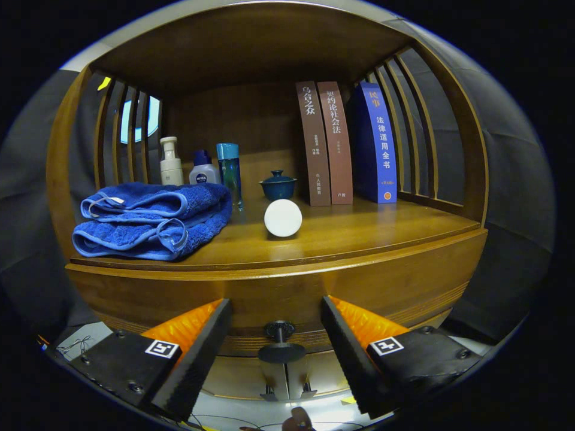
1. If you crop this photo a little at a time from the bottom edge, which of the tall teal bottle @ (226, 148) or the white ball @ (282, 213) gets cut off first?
the white ball
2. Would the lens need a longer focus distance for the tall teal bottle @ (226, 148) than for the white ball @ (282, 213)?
yes
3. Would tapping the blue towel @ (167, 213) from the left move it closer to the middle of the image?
yes
